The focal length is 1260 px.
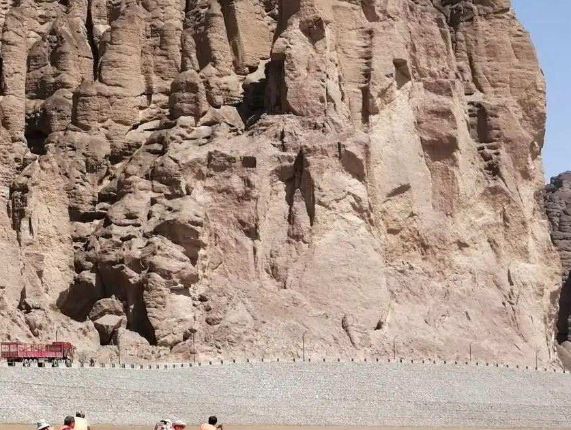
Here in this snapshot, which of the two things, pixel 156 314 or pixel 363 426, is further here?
pixel 156 314

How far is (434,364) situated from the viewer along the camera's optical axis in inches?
2703

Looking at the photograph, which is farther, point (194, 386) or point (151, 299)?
point (151, 299)

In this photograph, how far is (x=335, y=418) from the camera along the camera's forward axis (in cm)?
5581

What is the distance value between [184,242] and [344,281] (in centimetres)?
1018

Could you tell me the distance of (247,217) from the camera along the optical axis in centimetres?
7865

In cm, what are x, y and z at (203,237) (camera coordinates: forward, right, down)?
(7672, -499, 137)

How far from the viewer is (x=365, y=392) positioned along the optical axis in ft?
197

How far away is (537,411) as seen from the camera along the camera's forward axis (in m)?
62.3

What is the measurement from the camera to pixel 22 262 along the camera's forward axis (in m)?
73.8

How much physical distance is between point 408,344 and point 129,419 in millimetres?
32237

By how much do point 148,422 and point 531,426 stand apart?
19975 millimetres

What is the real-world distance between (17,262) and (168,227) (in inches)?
366

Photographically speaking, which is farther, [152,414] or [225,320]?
[225,320]

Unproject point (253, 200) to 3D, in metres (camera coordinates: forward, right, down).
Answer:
(78.88, -2.01, -0.94)

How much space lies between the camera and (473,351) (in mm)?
80332

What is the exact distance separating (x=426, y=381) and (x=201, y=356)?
13.1 meters

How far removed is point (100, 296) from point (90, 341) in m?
6.80

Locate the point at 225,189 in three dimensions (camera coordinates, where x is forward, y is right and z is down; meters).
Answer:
(79.21, -3.78, -1.63)

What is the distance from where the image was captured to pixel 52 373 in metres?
52.1

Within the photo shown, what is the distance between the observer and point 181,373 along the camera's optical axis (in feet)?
189
